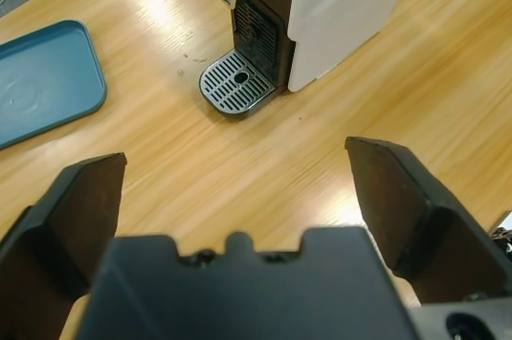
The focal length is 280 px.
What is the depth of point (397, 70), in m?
0.384
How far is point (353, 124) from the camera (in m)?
0.363
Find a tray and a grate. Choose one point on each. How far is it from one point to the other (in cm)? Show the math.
Tray: at (38, 81), depth ≈ 40.7 cm
Grate: at (233, 86), depth ≈ 36.2 cm
Gap across the image ≈ 28.2 cm
Depth gap = 40.7 - 36.2 = 4.5 cm
Distance = √(gap across the image² + depth gap²) = √(28.2² + 4.5²) = 28.6 cm
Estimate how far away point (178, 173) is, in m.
0.355
